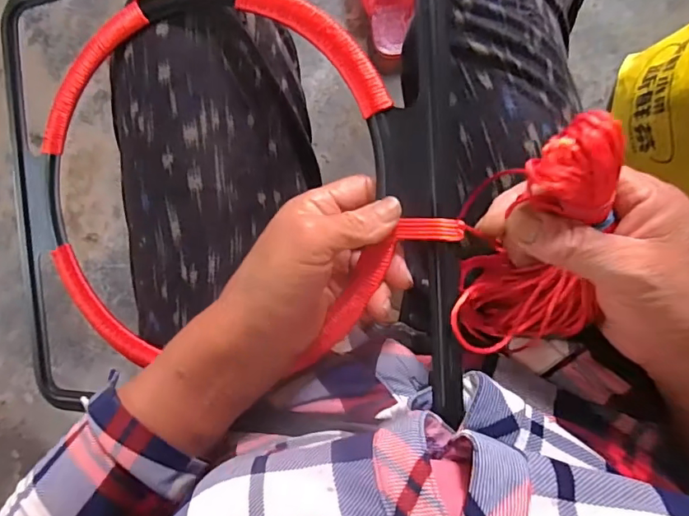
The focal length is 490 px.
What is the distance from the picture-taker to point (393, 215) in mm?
285

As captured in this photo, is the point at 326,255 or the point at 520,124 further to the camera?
the point at 520,124

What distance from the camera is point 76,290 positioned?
0.348m

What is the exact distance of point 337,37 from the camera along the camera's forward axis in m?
0.296

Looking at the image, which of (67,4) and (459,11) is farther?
(67,4)

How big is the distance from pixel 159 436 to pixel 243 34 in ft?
0.891

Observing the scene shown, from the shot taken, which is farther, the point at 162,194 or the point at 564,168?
the point at 162,194

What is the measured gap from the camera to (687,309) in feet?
0.801

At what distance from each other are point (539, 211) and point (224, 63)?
223 mm

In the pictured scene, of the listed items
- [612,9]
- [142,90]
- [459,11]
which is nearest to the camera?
[142,90]

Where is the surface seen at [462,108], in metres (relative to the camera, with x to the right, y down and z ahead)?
(0.083, -0.109, 0.363)

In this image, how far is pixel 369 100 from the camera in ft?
0.971

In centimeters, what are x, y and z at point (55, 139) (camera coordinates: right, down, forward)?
(-21.9, -9.0, 34.1)

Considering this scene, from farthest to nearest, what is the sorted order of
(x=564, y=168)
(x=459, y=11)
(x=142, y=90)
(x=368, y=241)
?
1. (x=459, y=11)
2. (x=142, y=90)
3. (x=368, y=241)
4. (x=564, y=168)

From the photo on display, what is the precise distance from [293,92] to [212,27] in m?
0.084

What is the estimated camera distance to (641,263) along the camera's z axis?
0.245 metres

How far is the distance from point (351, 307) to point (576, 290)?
124 mm

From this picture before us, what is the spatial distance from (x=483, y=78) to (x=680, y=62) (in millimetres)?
333

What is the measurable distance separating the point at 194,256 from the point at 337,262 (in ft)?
0.326

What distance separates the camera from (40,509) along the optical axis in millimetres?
262

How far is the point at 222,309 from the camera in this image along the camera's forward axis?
273 millimetres

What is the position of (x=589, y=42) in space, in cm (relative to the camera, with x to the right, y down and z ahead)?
(33.3, -30.0, 71.2)

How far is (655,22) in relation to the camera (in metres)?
0.727
